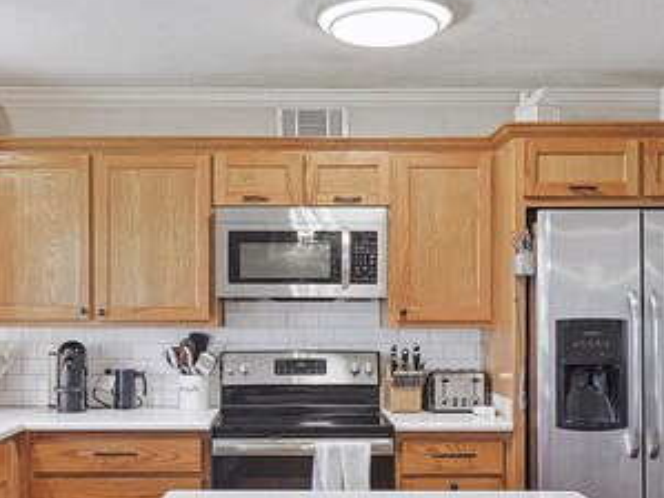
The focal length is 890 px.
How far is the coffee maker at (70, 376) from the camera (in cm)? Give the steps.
Edge pixels: (70, 340), (70, 413)
Actual size ≈ 33.3 cm
Size in pixels = 413 - 340 = 73 px
Depth = focal length × actual size / size in pixels = 890 × 33.3 / 73 = 406.0 cm
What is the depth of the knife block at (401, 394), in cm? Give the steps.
Edge pixels: (404, 370), (404, 413)
Actual size ≈ 19.4 cm
Size in pixels = 413 - 370 = 43 px
Depth = focal length × actual size / size in pixels = 890 × 19.4 / 43 = 401.5 cm
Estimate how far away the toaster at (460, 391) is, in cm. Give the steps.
Edge pixels: (423, 391), (491, 391)
Actual size ≈ 30.9 cm
Size in pixels = 491 - 423 = 68 px
Depth = focal length × actual size / size in pixels = 890 × 30.9 / 68 = 404.4 cm
